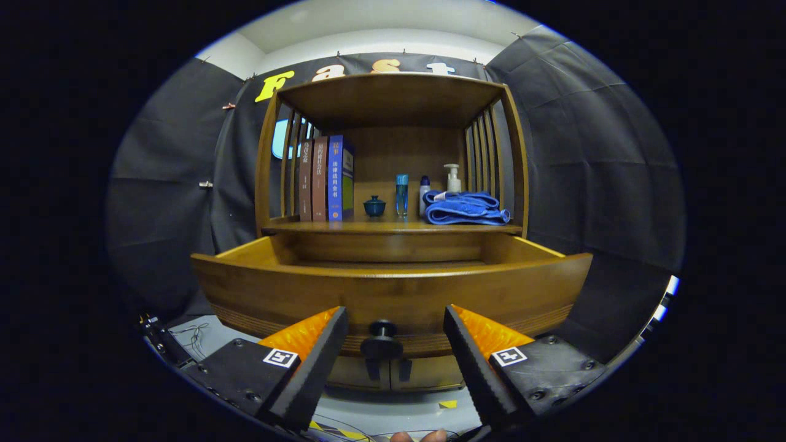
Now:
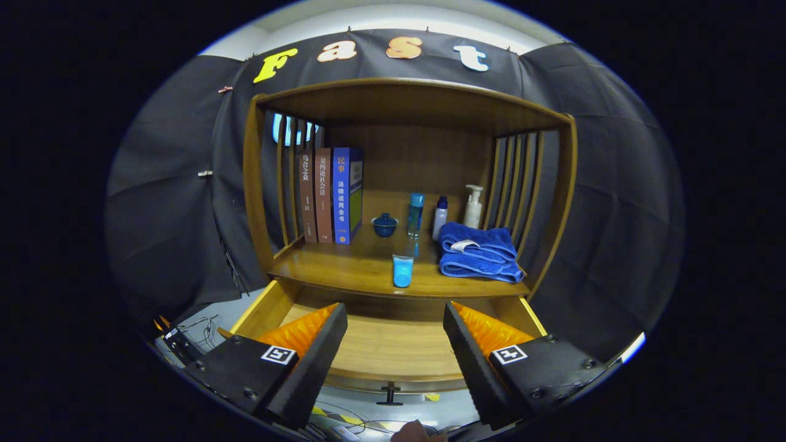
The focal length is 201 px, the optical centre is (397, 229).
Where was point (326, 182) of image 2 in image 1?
[322, 163]
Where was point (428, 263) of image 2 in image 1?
[418, 222]
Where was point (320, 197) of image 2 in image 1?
[316, 176]
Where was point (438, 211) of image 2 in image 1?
[422, 188]
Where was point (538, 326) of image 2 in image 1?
[543, 248]
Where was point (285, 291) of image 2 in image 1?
[276, 253]
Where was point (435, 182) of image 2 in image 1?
[418, 171]
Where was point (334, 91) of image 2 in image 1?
[335, 85]
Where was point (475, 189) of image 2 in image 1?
[452, 167]
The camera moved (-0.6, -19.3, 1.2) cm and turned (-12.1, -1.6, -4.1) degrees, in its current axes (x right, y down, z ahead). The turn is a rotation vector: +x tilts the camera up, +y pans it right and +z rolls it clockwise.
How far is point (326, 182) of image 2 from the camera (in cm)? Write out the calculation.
In image 1: (322, 163)
Lens distortion: too large to triangulate
Depth by eye ≈ 43.3 cm
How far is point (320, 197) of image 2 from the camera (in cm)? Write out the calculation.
In image 1: (316, 176)
Lens distortion: too large to triangulate
Depth by eye ≈ 44.8 cm
